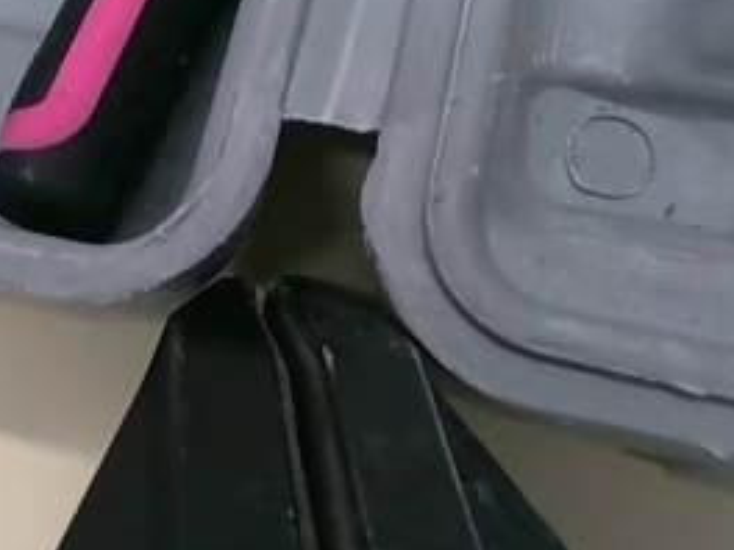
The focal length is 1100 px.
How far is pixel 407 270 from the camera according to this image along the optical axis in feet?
0.271

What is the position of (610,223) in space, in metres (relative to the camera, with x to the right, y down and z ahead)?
(0.021, -0.005, 0.102)

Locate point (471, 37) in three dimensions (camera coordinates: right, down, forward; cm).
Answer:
(0.8, -1.9, 9.0)

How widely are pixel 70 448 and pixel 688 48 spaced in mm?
68

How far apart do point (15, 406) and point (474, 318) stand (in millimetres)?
48

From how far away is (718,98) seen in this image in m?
0.106

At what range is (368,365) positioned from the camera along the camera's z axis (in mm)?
84

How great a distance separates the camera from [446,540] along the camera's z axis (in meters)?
0.067

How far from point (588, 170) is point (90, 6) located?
0.047 m

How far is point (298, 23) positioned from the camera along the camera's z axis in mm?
90

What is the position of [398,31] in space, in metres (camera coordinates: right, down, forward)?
(0.003, -0.020, 0.090)

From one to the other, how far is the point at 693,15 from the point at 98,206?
5.8cm

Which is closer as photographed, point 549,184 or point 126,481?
point 126,481

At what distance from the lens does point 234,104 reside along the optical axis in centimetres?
8.8

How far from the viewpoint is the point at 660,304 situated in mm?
84

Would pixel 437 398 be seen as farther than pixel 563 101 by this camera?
No

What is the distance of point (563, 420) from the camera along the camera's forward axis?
8.1cm

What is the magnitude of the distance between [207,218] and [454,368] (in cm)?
2.1

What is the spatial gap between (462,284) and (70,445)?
4.3cm

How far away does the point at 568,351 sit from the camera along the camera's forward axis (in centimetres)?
8.0
